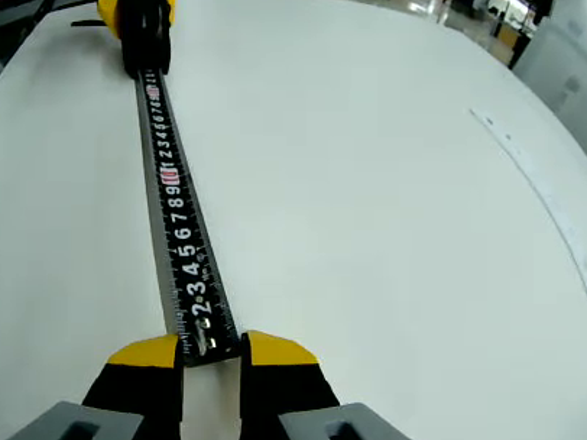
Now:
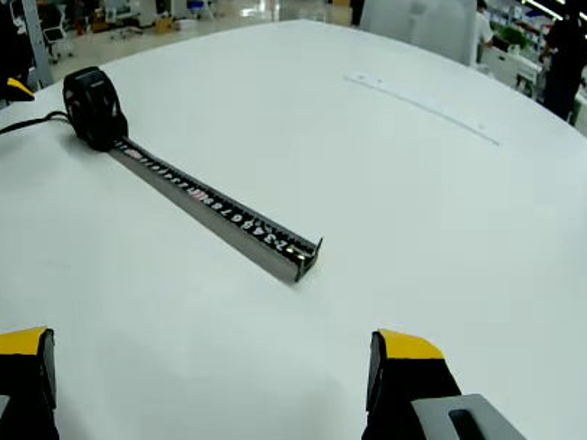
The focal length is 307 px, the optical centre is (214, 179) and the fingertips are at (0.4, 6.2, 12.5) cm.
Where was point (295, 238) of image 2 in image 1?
[223, 311]
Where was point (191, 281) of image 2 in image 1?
[83, 276]
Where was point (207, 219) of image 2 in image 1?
[155, 211]
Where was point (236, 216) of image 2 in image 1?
[184, 230]
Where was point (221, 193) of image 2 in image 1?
[194, 188]
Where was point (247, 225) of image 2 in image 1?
[187, 251]
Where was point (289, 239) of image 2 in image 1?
[217, 307]
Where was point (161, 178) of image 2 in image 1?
[152, 135]
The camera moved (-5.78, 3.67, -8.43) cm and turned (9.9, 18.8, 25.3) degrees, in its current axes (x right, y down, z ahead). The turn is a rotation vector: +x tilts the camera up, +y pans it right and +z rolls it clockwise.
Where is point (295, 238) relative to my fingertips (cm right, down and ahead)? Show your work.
In image 1: (223, 311)
Lens distortion: small
Corrected for the turn = (223, 311) rotated by (-9.9, -18.8, -25.3) degrees = (195, 385)
Parallax in y = 385 − 238 = 147 px
Pixels from centre = 385 − 179 = 206 px
Depth = (focal length × move down − pixels from centre × move ahead) / parallax = (307 × 3.67 − 206 × (-8.43)) / 147 = (1126.69 − (-1736.58)) / 147 = 2863.27 / 147 = 19.5 cm
Right of the camera ≈ 5.4 cm
Down from the camera ≈ 3.9 cm
Offset = (right, down, depth) − fingertips = (5.4, 3.9, 19.5) − (0.4, 6.2, 12.5) = (5.0, -2.3, 7.0) cm
If I closed now, would that point be between the fingertips? no
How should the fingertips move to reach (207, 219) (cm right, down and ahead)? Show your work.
In image 1: (155, 211)
Lens distortion: small
Corrected for the turn = (155, 211) rotated by (-9.9, -18.8, -25.3) degrees = (74, 323)
Parallax in x = 74 − 207 = -133 px
Pixels from centre = 74 − 214 = -140 px
Depth = (focal length × move right − pixels from centre × move ahead) / parallax = (307 × (-5.78) − (-140) × (-8.43)) / (-133) = (-1774.46 − 1180.2) / (-133) = -2954.66 / (-133) = 22.2 cm
Right of the camera = (x − centre x) × depth / focal length = (207 − 214) × 22.2 / 307 = -0.5 cm
Down from the camera = (y − centre y) × depth / focal length = (219 − 179) × 22.2 / 307 = 2.9 cm
Offset = (right, down, depth) − fingertips = (-0.5, 2.9, 22.2) − (0.4, 6.2, 12.5) = (-0.9, -3.3, 9.7) cm
If I closed now, would that point be between the fingertips? no
